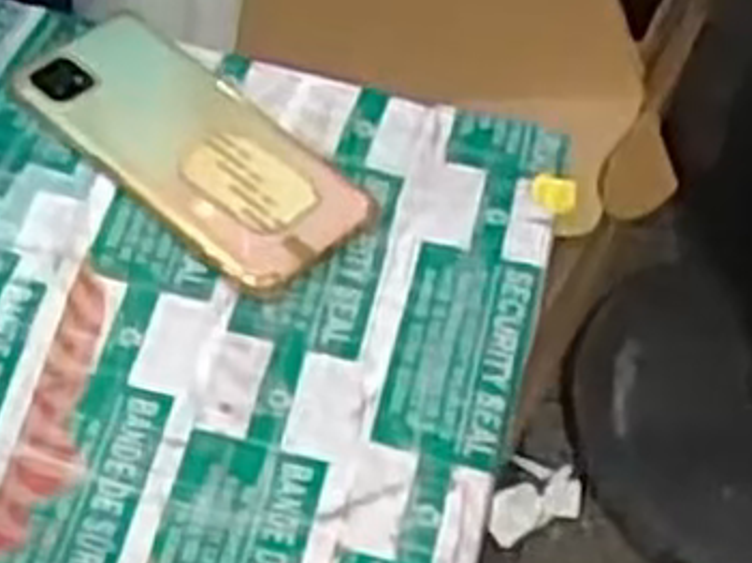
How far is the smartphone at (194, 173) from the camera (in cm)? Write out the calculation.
Edges: (65, 42), (322, 258)
True size across the view: about 14.8 cm
Size in pixels = sqrt((322 - 65)^2 + (258 - 42)^2) = 336 px
Focal length: about 1630 px
Depth = focal length * true size / size in pixels = 1630 * 14.8 / 336 = 71.8 cm
